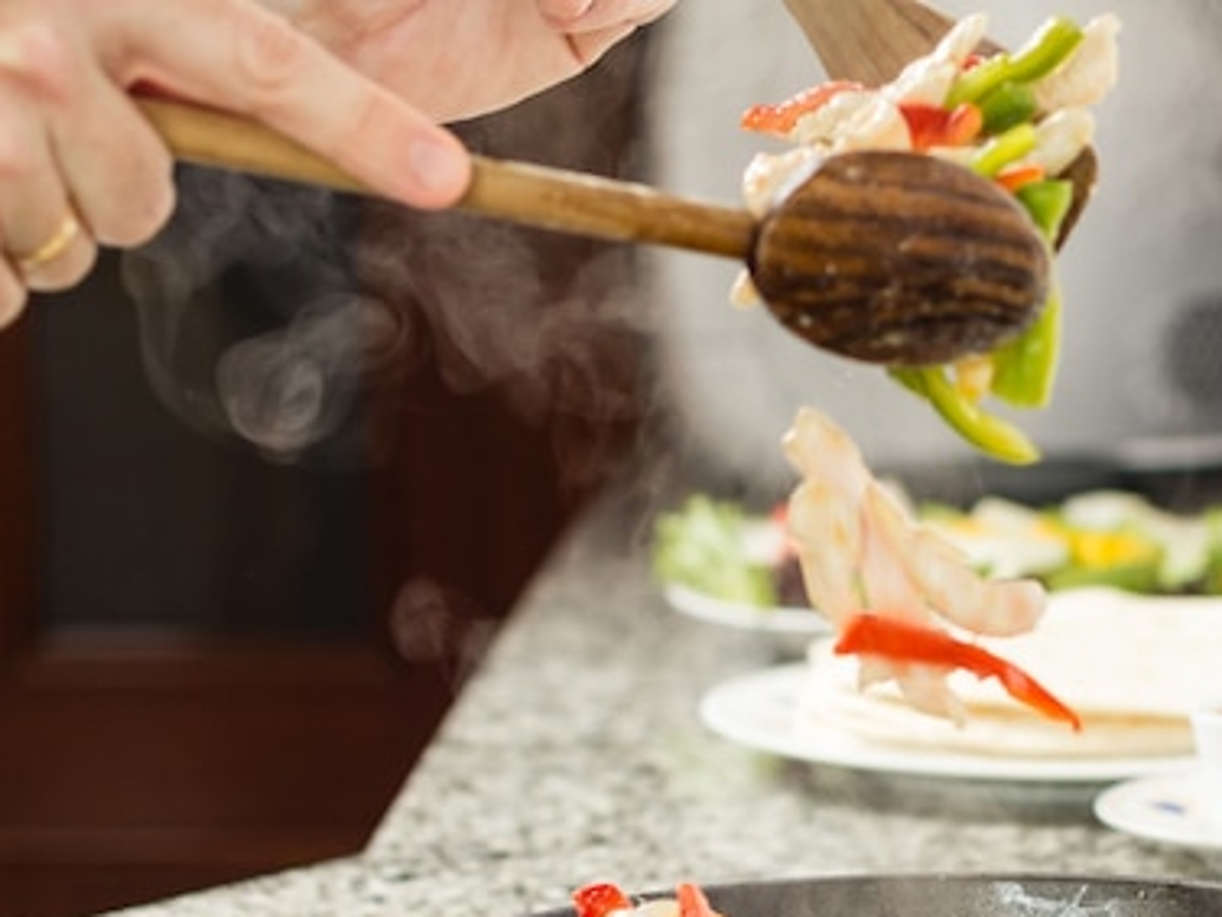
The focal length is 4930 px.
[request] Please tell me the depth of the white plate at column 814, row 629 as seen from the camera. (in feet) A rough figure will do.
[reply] The depth is 6 feet.
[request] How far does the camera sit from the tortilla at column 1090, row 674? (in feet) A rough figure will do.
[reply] 5 feet or so.
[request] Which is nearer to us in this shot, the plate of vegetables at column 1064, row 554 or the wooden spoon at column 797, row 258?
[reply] The wooden spoon, I think.
